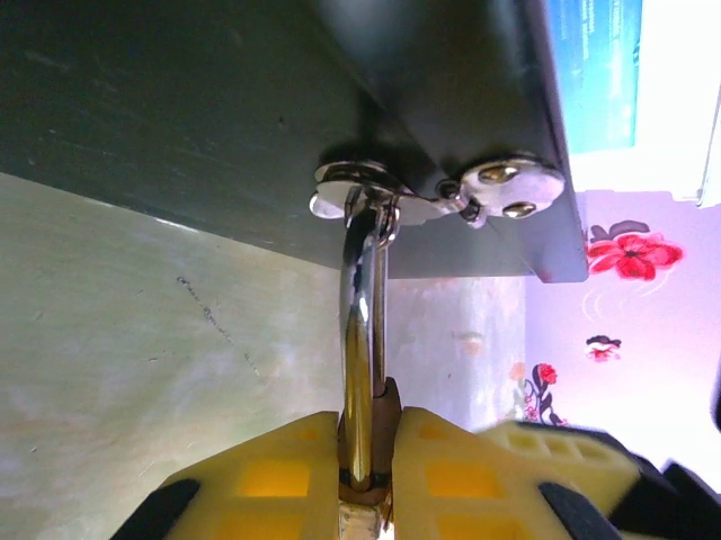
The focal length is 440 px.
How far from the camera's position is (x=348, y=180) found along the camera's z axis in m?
0.06

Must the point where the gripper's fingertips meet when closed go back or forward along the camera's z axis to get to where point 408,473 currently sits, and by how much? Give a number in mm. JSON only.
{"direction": "back", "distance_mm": 28}

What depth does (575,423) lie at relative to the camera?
0.62 meters

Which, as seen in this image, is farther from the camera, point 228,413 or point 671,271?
point 671,271

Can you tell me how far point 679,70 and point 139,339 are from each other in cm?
35.5

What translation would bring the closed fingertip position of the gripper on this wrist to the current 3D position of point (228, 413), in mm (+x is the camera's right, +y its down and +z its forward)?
(-37, 9, 24)

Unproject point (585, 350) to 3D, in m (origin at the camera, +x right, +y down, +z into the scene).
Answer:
(0.319, 0.115, 0.624)

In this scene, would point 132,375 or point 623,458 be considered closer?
point 132,375

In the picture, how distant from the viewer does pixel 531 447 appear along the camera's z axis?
0.15 m

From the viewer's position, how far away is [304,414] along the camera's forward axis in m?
0.15

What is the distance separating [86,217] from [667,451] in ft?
2.30

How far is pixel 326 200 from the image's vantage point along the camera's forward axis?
6.8 cm

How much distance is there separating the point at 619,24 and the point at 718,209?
0.43m

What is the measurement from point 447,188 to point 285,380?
0.10m

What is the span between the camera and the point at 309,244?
123mm

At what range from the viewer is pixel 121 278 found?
0.09 meters

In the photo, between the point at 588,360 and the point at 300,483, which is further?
the point at 588,360

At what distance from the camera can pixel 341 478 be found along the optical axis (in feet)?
0.25

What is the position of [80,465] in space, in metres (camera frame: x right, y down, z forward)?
(-0.054, 0.038, 0.085)

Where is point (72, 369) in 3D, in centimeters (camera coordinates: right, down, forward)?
(-5.5, 1.9, 8.4)

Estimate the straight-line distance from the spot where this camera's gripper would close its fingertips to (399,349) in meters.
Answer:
0.13

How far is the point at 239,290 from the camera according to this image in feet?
0.41

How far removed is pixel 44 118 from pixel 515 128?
0.06 meters

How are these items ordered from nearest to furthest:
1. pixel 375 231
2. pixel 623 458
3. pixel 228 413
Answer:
1. pixel 375 231
2. pixel 228 413
3. pixel 623 458

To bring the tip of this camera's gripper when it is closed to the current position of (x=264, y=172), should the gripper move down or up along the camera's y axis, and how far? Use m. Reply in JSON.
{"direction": "up", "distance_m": 0.045}

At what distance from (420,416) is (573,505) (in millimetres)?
33

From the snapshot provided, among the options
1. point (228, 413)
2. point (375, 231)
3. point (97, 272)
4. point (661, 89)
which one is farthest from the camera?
point (661, 89)
